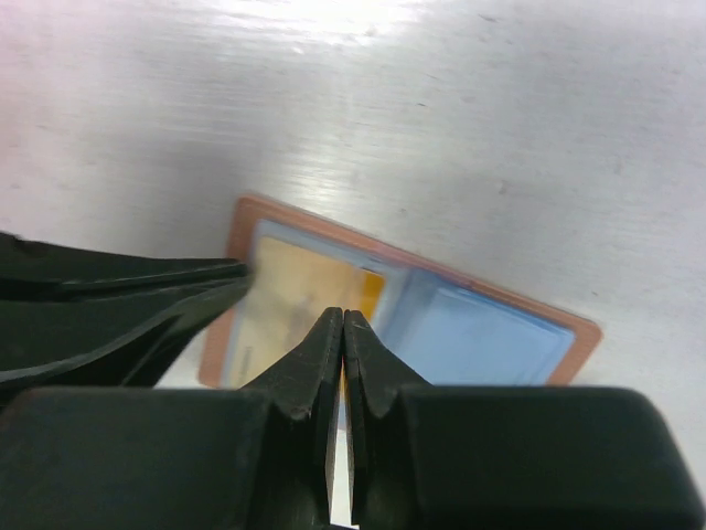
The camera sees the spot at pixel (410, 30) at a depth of fourteen centimetres.
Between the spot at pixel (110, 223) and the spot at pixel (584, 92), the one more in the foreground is the spot at pixel (584, 92).
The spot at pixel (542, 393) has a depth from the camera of three centimetres.
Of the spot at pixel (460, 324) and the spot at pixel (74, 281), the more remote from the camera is the spot at pixel (460, 324).
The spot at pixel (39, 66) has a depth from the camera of seventeen centimetres.
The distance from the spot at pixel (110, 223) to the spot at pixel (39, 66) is seven centimetres.
